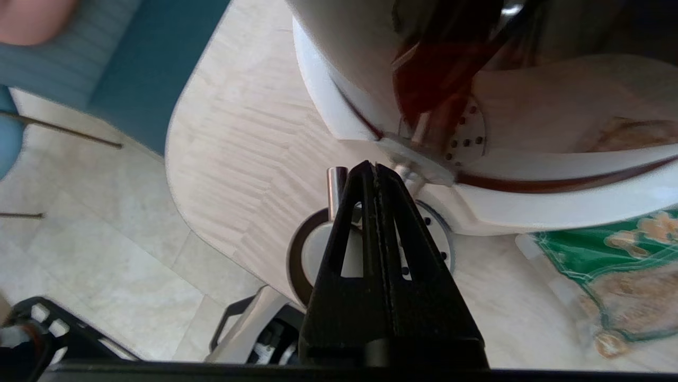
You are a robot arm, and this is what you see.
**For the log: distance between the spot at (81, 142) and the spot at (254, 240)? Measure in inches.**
That's roughly 62.2 in.

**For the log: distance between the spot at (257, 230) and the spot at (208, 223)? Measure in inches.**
That's roughly 2.8 in.

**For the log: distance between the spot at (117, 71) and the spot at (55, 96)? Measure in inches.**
That's roughly 6.3 in.

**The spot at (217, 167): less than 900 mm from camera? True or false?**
True.

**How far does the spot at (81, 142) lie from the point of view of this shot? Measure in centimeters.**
Maybe 154.2 cm.

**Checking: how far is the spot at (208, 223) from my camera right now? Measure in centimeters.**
Roughly 44.1 cm from the viewpoint.

